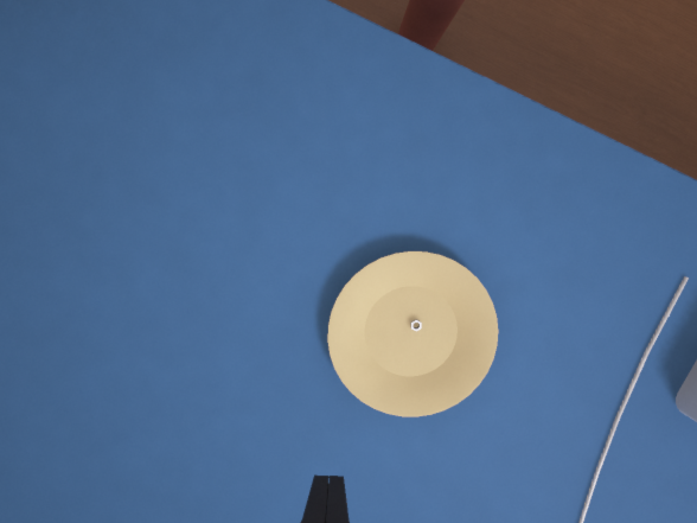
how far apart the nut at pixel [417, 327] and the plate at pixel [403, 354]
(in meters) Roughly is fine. 0.03 meters
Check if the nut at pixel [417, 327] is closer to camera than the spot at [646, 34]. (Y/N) Y
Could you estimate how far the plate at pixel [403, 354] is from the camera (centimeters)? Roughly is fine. 45 centimeters
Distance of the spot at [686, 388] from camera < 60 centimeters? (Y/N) Y
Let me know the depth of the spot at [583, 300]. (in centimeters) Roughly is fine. 45 centimeters
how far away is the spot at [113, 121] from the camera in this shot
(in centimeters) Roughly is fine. 42 centimeters
